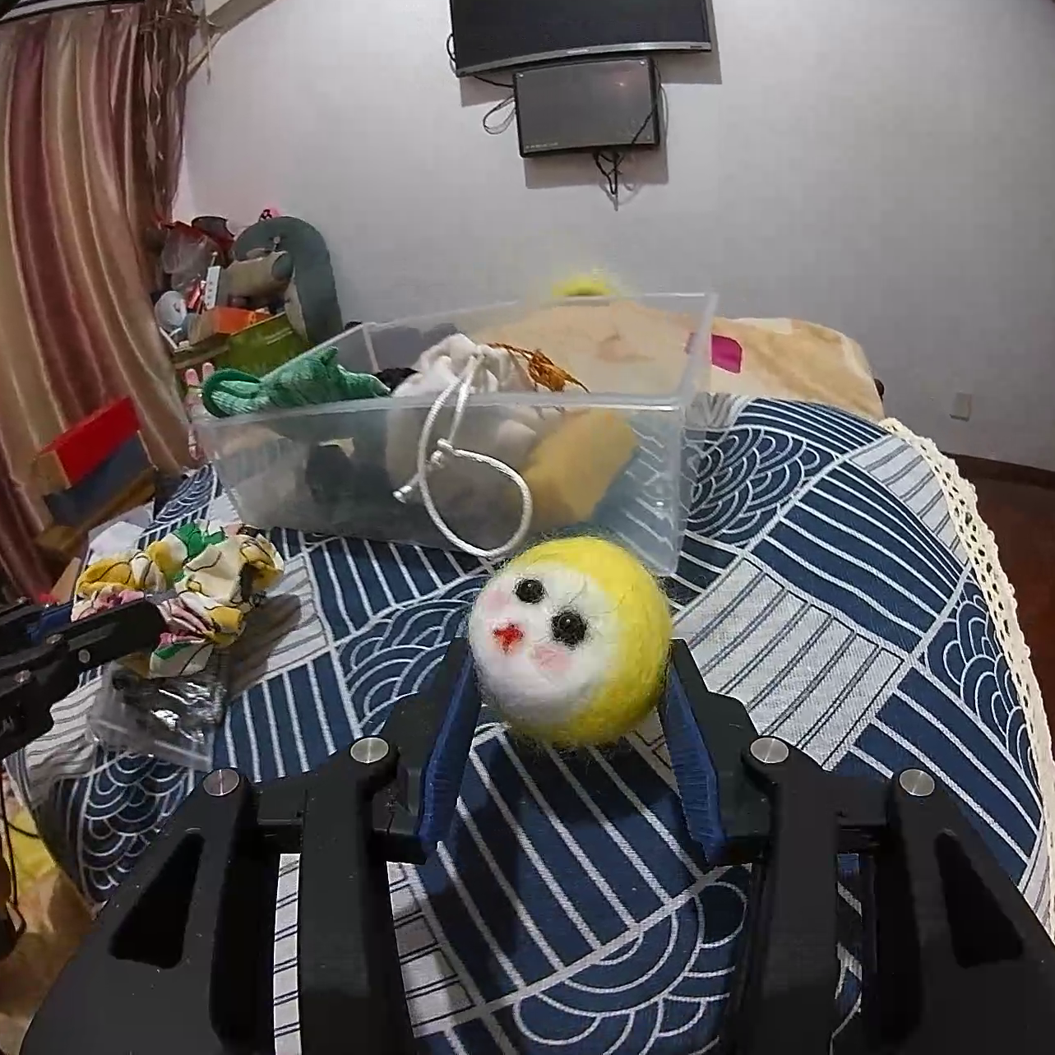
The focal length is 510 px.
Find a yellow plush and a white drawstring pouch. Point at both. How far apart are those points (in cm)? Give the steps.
Yellow plush: at (571, 630), depth ≈ 10.0 cm
White drawstring pouch: at (456, 455), depth ≈ 16.1 cm
Difference across the image ≈ 5.7 cm
Depth difference = 16.1 - 10.0 = 6.1 cm
Distance = √(difference across the image² + depth difference²) = √(5.7² + 6.1²) = 8.3 cm
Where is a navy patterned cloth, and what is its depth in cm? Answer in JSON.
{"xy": [566, 915], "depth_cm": 9.8}
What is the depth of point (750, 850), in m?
0.060
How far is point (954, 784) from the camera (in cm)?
9.2
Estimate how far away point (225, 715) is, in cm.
16.0
